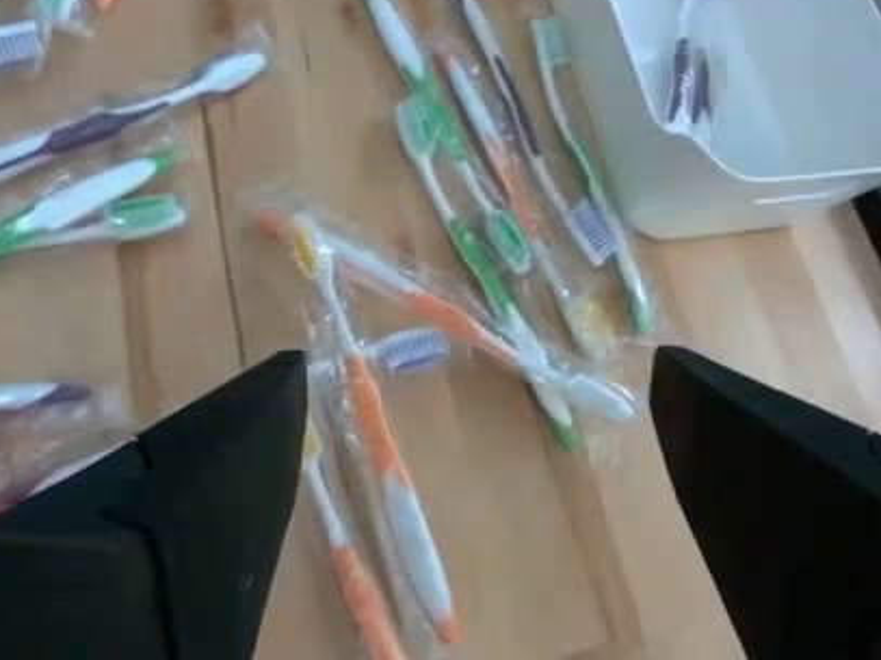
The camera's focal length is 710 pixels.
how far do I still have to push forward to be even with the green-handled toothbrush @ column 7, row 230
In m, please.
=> 0.174m
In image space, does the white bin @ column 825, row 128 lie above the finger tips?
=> yes
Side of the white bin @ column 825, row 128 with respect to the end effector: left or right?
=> right
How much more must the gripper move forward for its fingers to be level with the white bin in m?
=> 0.285m
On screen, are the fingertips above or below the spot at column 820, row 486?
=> above
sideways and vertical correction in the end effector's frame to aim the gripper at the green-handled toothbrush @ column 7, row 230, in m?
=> 0.180m to the left, 0.030m down
